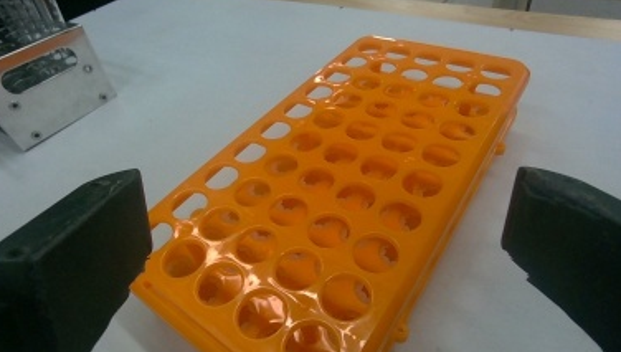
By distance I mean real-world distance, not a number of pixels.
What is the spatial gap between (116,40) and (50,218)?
0.50m

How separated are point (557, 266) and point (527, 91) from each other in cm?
26.5

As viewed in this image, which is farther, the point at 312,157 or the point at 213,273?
the point at 312,157

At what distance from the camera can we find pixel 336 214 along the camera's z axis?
0.16 meters

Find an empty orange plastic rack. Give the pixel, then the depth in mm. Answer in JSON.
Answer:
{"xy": [339, 200], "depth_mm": 169}

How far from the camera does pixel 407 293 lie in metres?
0.13

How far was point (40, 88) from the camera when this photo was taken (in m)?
0.30

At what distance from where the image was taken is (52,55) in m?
0.31

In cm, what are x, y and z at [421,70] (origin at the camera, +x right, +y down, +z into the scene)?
(7.4, -7.0, 24.2)

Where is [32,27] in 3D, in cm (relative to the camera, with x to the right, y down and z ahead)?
(-24.8, -13.3, 31.3)

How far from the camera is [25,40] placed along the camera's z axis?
30.0 centimetres

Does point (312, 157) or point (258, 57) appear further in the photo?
point (258, 57)

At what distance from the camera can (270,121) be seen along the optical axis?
0.22 m

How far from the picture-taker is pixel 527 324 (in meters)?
0.17

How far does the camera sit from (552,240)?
7.1 cm

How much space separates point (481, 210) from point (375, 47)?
5.66 inches

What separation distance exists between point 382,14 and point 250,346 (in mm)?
417

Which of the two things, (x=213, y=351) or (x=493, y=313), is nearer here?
(x=213, y=351)
